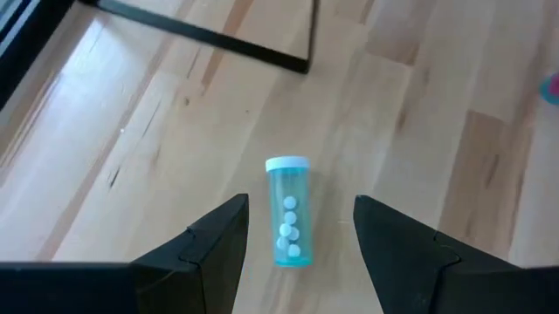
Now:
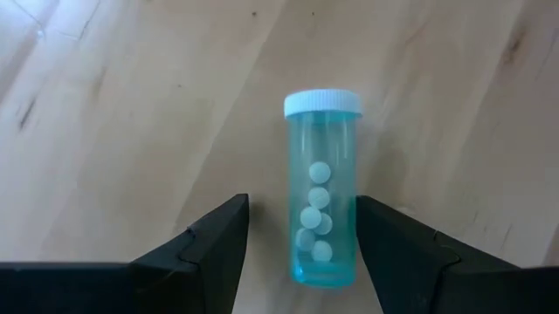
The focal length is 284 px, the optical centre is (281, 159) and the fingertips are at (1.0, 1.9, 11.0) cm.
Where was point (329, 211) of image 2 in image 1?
[296, 225]
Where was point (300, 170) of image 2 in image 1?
[277, 202]
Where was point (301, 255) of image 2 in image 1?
[281, 253]
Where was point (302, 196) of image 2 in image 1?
[280, 218]
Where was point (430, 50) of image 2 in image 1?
[352, 126]
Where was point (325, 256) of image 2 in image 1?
[295, 253]
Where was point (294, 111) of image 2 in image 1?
[271, 168]
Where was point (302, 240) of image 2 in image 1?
[281, 243]
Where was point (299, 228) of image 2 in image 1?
[278, 237]
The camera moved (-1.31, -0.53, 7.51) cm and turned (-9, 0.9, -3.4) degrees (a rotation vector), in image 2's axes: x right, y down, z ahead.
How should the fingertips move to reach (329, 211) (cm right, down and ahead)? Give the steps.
Match in image 1: (296, 225)
Lens distortion: small
Corrected for the turn = (296, 225) rotated by (9, -0.9, 3.4) degrees = (289, 180)
Shift in x = 289 - 329 = -40 px
Pixels from centre = 289 - 281 = 8 px
Depth = (focal length × move right - pixels from centre × move ahead) / shift = (284 × (-1.31) - 8 × 7.51) / (-40) = (-372.04 - 60.08) / (-40) = -432.12 / (-40) = 10.8 cm
Right of the camera = (x - centre x) × depth / focal length = (329 - 281) × 10.8 / 284 = 1.8 cm
Down from the camera = (y - centre y) × depth / focal length = (211 - 159) × 10.8 / 284 = 2.0 cm
From the fingertips = (right, down, depth) - fingertips = (1.8, 2.0, 10.8) - (1.0, 1.9, 11.0) = (0.8, 0.1, -0.2) cm
Would the fingertips close on that exact spot? yes
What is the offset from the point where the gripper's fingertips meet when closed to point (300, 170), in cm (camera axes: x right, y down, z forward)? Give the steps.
Match in image 1: (277, 202)
Lens distortion: small
Corrected for the turn = (277, 202) rotated by (9, -0.9, 3.4) degrees = (271, 157)
Shift in x = 271 - 300 = -29 px
Pixels from centre = 271 - 281 = -10 px
Depth = (focal length × move right - pixels from centre × move ahead) / shift = (284 × (-1.31) - (-10) × 7.51) / (-29) = (-372.04 - (-75.1)) / (-29) = -296.94 / (-29) = 10.2 cm
Right of the camera = (x - centre x) × depth / focal length = (300 - 281) × 10.2 / 284 = 0.7 cm
Down from the camera = (y - centre y) × depth / focal length = (170 - 159) × 10.2 / 284 = 0.4 cm
From the fingertips = (right, down, depth) - fingertips = (0.7, 0.4, 10.2) - (1.0, 1.9, 11.0) = (-0.3, -1.5, -0.8) cm
Would the fingertips close on that exact spot? maybe
